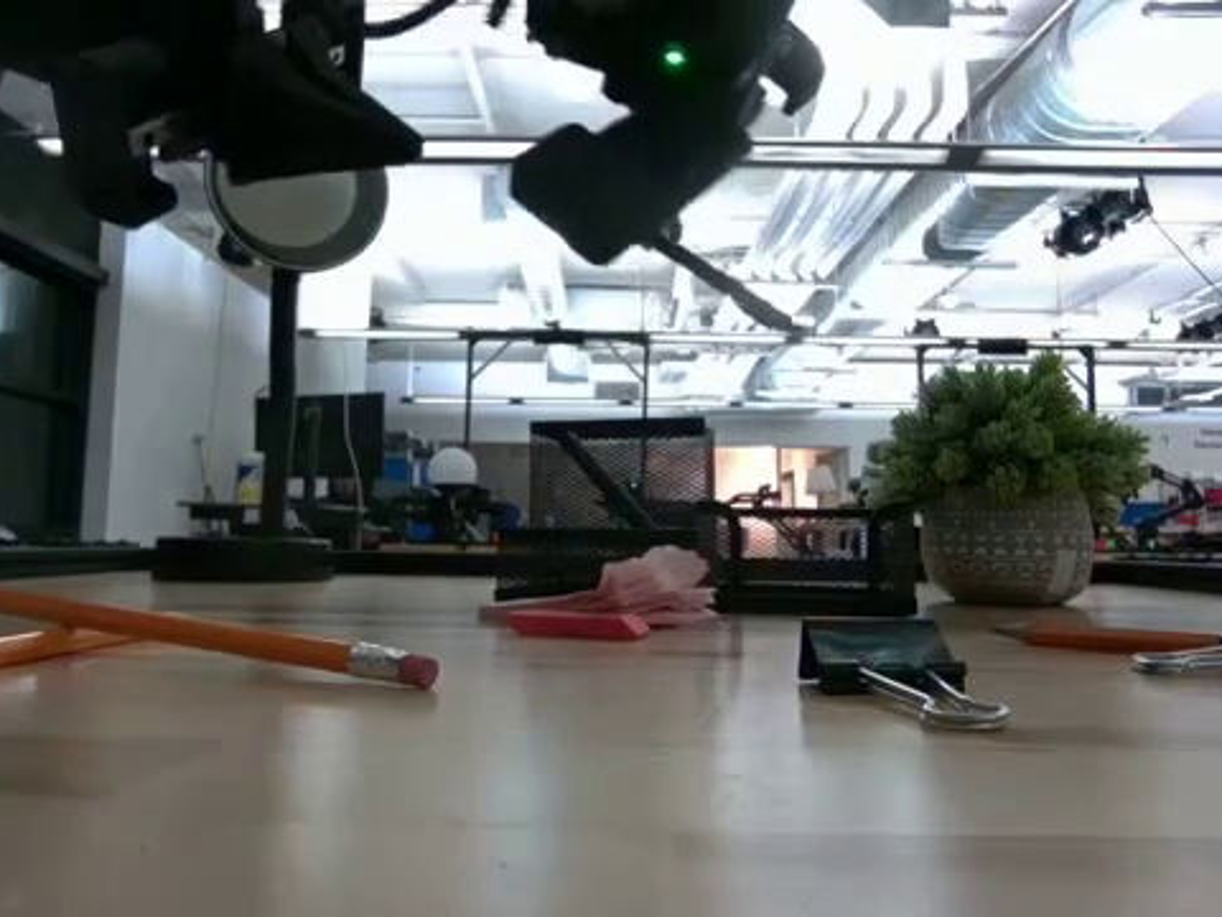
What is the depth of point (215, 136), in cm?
34.8
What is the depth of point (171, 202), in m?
0.336
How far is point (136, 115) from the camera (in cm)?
31.7
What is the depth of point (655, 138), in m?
0.387
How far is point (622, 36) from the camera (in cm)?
36.5
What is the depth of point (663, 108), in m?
0.374
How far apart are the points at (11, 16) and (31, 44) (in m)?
0.012
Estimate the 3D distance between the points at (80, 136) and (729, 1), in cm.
24.4
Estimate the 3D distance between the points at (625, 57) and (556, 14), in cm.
3.5
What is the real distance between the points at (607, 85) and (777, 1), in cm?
9.3
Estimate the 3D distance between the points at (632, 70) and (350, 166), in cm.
13.4
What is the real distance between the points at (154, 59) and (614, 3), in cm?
19.1
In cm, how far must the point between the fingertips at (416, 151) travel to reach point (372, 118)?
2.2
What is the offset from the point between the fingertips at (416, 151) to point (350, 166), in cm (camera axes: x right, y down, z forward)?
-2.9, 0.7, 0.0
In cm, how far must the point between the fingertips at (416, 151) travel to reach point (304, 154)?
4.8
